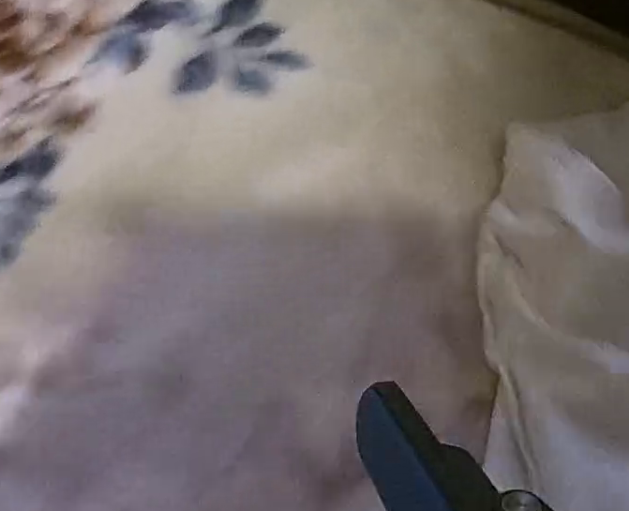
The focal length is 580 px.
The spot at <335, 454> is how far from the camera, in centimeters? 16.8
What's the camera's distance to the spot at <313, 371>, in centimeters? 17.6
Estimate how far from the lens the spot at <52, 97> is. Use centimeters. 19.3
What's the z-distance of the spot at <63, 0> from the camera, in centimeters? 21.1
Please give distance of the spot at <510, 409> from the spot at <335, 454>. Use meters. 0.061
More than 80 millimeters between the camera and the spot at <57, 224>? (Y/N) Y.
